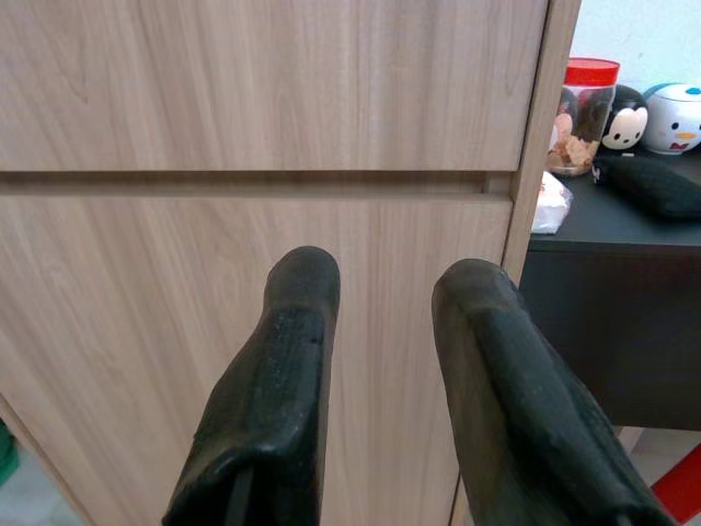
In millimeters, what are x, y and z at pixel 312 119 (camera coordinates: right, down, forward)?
(-29, -99, 320)

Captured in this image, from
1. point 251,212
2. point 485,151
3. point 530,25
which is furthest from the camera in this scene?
point 251,212

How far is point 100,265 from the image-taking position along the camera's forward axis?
0.418 m

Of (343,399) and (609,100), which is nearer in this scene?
(343,399)

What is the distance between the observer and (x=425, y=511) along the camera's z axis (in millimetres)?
623

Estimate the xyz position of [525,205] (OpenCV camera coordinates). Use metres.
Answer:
(0.132, -0.041, 0.344)

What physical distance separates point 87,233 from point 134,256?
0.142 feet

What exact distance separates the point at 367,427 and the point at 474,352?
489mm

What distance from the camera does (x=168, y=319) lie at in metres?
0.451

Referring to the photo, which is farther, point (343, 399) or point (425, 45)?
point (343, 399)

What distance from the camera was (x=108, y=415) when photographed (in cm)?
55.6

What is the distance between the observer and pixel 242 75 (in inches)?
12.06

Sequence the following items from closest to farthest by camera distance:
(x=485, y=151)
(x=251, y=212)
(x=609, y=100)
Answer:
(x=485, y=151), (x=251, y=212), (x=609, y=100)

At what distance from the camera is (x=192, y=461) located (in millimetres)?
57

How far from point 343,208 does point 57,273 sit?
288 millimetres

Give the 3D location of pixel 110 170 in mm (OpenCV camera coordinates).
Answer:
(-194, -71, 358)

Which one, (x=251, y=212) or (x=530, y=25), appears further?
(x=251, y=212)

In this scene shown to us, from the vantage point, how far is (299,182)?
13.99 inches

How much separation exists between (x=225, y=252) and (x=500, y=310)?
350mm

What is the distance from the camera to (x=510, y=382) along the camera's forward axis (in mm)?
60

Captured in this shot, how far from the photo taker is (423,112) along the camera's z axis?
31.0 cm

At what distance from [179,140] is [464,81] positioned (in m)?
0.212

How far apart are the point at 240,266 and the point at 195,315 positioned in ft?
0.274
